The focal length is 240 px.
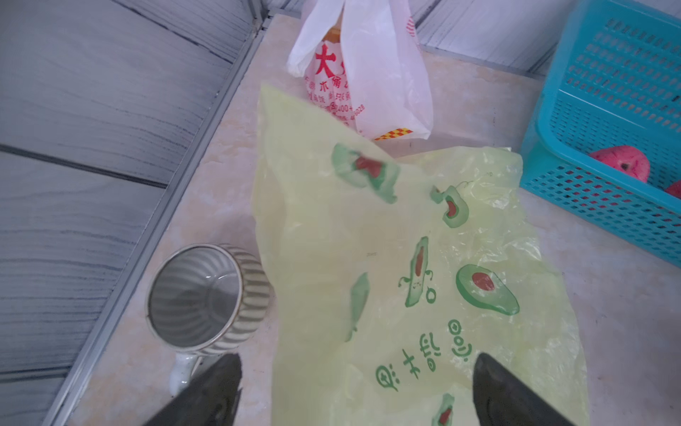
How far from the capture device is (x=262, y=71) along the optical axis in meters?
0.383

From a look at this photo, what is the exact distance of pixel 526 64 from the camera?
0.398 m

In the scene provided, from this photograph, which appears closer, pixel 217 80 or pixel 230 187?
pixel 230 187

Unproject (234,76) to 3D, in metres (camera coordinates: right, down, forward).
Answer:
(-0.182, -0.222, 0.383)

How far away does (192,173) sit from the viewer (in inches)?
12.81

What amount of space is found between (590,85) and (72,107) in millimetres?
649

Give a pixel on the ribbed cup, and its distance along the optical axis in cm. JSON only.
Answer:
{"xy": [206, 295], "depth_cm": 25.9}

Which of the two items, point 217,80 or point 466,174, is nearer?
point 466,174

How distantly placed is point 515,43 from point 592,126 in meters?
0.168

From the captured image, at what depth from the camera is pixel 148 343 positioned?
0.852 ft

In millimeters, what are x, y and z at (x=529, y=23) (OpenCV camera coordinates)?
(263, -272, 345)

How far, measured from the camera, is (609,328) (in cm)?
28.4

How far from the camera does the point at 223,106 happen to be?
362 mm

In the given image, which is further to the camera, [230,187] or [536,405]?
[230,187]

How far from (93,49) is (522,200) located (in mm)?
523

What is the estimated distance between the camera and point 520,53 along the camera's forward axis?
38.6 centimetres

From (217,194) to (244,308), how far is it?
16.9 centimetres

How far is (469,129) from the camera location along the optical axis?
1.183ft
